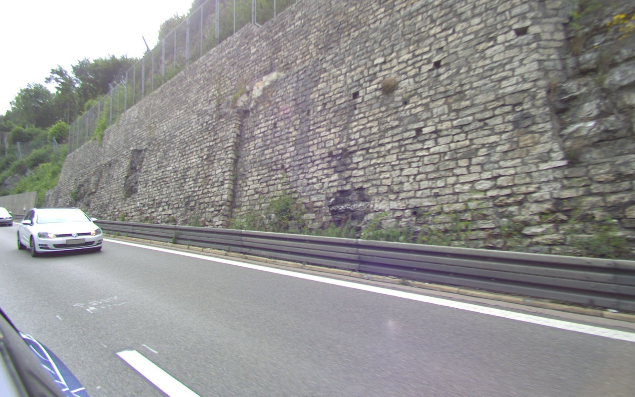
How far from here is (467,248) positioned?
5441 millimetres

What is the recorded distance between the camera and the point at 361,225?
26.3 ft

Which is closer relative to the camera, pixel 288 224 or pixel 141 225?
pixel 288 224

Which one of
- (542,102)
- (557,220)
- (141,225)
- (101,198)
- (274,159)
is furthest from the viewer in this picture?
(101,198)

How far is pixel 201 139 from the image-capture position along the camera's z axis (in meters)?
13.5

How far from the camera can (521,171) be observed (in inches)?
238

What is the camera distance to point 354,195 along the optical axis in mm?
8475

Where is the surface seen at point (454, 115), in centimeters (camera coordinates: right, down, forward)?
(308, -172, 714)

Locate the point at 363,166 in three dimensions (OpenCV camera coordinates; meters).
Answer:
(1.30, -0.76, 8.41)

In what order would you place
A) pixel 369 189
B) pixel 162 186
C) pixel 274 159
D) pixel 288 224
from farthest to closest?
1. pixel 162 186
2. pixel 274 159
3. pixel 288 224
4. pixel 369 189

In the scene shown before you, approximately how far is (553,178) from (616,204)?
92 centimetres

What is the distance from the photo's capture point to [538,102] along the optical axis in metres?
6.16

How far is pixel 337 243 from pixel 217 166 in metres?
6.78

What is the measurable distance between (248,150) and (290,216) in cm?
351

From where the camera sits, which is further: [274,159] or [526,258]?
[274,159]

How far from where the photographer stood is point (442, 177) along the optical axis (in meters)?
6.99

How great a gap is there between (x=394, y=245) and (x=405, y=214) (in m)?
1.31

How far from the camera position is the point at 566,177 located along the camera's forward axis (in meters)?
5.60

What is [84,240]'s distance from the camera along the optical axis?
11.9 m

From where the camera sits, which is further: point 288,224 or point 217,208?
point 217,208

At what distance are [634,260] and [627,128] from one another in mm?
2028

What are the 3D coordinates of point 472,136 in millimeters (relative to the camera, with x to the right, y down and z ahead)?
(3261, -1217, 6747)

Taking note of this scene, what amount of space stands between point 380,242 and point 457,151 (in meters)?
2.48
